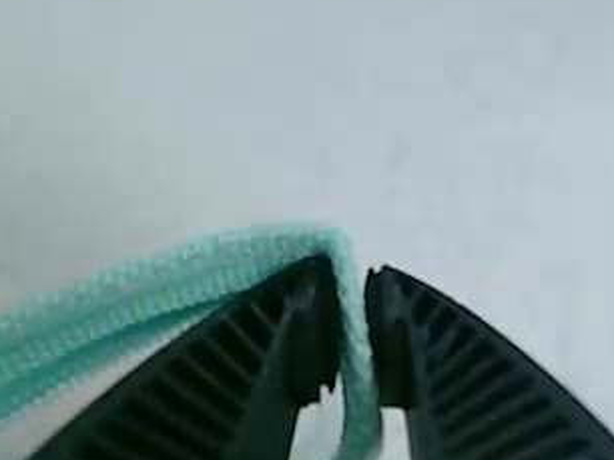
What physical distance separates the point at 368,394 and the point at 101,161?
0.194m

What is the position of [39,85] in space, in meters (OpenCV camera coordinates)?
(-0.091, -0.050, 0.319)

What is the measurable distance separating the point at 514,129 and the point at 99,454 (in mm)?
240

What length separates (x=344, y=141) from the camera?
31.4cm

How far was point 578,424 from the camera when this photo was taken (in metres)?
0.099

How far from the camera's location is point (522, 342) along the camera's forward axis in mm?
292

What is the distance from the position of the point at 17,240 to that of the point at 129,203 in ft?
0.118

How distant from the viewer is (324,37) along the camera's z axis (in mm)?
326

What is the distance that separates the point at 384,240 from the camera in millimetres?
302

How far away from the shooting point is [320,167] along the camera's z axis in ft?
1.019

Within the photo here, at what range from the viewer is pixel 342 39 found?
326 millimetres

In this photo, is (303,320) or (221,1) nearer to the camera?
(303,320)

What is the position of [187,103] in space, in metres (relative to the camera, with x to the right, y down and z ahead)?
(-0.041, -0.044, 0.318)

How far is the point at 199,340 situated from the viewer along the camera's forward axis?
12.1 centimetres

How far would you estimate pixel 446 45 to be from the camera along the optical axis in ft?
1.068

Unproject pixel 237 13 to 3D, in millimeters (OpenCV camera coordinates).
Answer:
(-25, -79, 329)

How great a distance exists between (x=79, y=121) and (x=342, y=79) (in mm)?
91

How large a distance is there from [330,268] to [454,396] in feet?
0.133

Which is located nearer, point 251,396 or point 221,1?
point 251,396

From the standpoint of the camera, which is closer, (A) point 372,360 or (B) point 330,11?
(A) point 372,360

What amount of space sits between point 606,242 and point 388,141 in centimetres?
8.3
